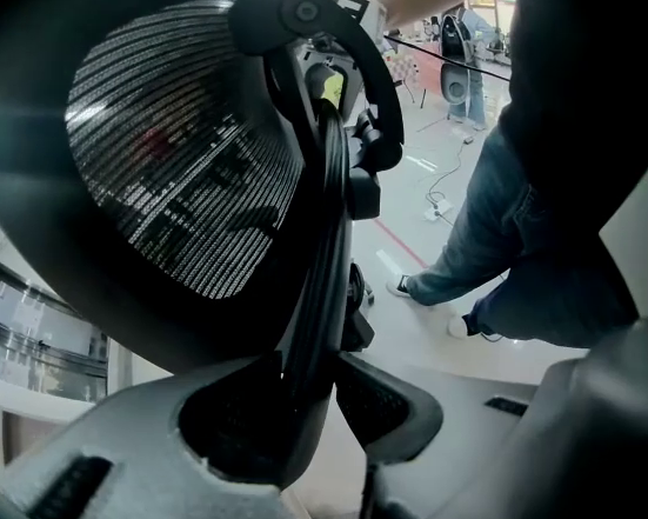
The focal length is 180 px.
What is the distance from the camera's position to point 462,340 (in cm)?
78.4

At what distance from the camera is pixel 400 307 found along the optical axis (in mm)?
987

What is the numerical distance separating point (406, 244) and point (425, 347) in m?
0.656

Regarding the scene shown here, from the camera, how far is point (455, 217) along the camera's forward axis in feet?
3.652

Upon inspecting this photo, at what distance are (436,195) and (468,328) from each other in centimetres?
97.7

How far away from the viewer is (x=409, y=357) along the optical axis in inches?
33.13

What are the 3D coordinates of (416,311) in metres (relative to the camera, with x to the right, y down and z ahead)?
(0.537, 0.292, 0.947)

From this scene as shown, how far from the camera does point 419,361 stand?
2.678ft

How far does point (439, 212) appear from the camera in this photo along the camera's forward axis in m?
1.153

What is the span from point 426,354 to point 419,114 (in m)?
2.754

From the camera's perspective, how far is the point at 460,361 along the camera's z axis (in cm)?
73.5

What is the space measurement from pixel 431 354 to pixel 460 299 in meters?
0.357

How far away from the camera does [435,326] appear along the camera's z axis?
87.2 centimetres

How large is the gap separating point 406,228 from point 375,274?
40.9cm

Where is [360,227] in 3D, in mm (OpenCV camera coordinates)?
(279, -242, 1342)

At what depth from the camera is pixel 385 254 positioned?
3.851 ft

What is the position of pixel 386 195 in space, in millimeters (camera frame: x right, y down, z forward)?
(519, -525, 1406)

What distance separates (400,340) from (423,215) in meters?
0.874
